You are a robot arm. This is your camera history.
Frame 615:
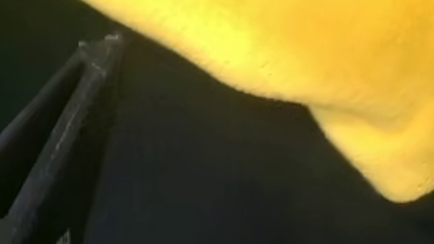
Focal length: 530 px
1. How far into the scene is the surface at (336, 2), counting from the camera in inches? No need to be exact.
8
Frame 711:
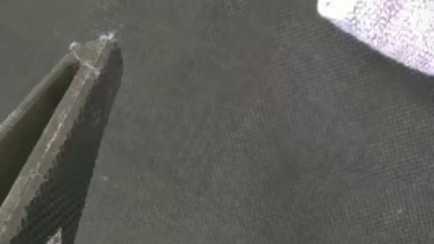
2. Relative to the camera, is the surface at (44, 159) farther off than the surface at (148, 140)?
no
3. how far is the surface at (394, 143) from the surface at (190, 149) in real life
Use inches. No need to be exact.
3
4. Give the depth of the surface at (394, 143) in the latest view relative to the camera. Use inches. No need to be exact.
9
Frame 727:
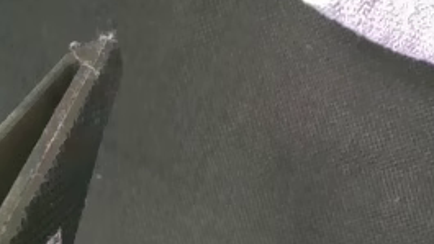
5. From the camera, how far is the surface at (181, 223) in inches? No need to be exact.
10
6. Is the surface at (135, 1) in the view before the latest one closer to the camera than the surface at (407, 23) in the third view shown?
no
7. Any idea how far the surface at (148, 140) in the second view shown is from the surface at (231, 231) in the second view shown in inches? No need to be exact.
2
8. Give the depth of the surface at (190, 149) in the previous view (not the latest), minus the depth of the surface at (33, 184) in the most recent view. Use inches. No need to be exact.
6
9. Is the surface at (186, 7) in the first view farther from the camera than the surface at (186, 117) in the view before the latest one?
no
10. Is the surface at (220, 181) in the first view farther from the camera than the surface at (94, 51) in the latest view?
yes
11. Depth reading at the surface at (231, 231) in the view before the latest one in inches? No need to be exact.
9
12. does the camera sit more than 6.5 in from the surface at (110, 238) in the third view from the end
yes
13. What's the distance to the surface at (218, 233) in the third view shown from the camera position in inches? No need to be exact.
9
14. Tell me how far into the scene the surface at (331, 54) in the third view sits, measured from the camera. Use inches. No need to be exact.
9
